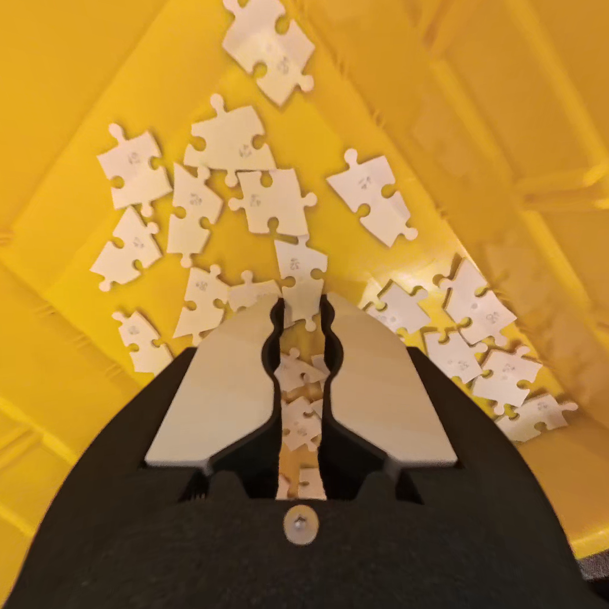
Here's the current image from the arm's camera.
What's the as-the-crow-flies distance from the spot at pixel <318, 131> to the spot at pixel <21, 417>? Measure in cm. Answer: 17.4
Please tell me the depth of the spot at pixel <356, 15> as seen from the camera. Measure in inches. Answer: 3.5
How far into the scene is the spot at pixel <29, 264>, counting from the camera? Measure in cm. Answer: 15.6
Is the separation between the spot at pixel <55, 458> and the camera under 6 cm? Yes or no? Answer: No
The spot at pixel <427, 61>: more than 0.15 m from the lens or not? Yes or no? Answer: No
